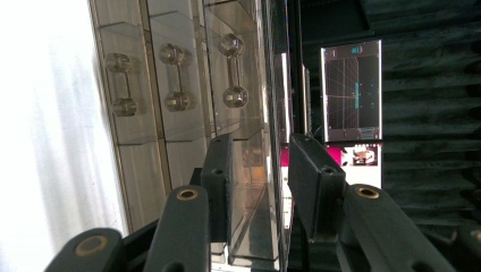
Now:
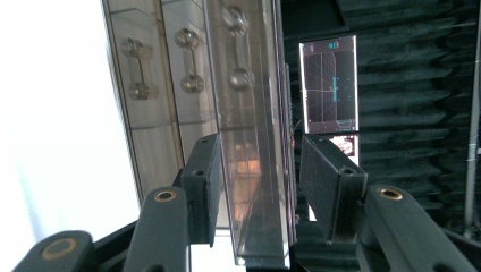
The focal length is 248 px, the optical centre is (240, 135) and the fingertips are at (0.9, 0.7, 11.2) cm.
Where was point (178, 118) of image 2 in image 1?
[165, 135]
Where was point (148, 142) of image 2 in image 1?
[135, 158]
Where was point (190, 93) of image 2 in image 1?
[173, 111]
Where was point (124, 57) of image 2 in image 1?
[109, 72]
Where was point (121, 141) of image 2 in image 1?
[108, 156]
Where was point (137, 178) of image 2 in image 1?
[125, 195]
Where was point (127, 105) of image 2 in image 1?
[115, 121]
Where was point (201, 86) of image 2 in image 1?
[187, 104]
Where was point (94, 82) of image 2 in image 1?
[78, 98]
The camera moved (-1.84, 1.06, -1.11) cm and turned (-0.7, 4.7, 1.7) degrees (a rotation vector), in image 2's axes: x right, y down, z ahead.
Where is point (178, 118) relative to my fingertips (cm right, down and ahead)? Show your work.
In image 1: (165, 135)
Lens distortion: small
Corrected for the turn = (165, 135) rotated by (0.7, -4.7, -1.7) degrees = (142, 135)
Parallax in x = 142 − 178 = -36 px
Pixels from centre = 142 − 240 = -98 px
Depth = (focal length × move right − pixels from centre × move ahead) / parallax = (248 × (-1.84) − (-98) × (-1.11)) / (-36) = (-456.32 − 108.78) / (-36) = -565.1 / (-36) = 15.7 cm
Right of the camera = (x − centre x) × depth / focal length = (178 − 240) × 15.7 / 248 = -3.9 cm
Down from the camera = (y − centre y) × depth / focal length = (118 − 135) × 15.7 / 248 = -1.1 cm
From the fingertips = (right, down, depth) − fingertips = (-3.9, -1.1, 15.7) − (0.9, 0.7, 11.2) = (-4.8, -1.8, 4.5) cm
Would closing now pinch that exact spot? no
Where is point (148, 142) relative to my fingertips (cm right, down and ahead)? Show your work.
In image 1: (135, 158)
Lens distortion: small
Corrected for the turn = (135, 158) rotated by (0.7, -4.7, -1.7) degrees = (111, 159)
Parallax in x = 111 − 148 = -37 px
Pixels from centre = 111 − 240 = -129 px
Depth = (focal length × move right − pixels from centre × move ahead) / parallax = (248 × (-1.84) − (-129) × (-1.11)) / (-37) = (-456.32 − 143.19) / (-37) = -599.51 / (-37) = 16.2 cm
Right of the camera = (x − centre x) × depth / focal length = (148 − 240) × 16.2 / 248 = -6.0 cm
Down from the camera = (y − centre y) × depth / focal length = (142 − 135) × 16.2 / 248 = 0.5 cm
From the fingertips = (right, down, depth) − fingertips = (-6.0, 0.5, 16.2) − (0.9, 0.7, 11.2) = (-6.9, -0.2, 5.0) cm
Would closing now pinch that exact spot? no
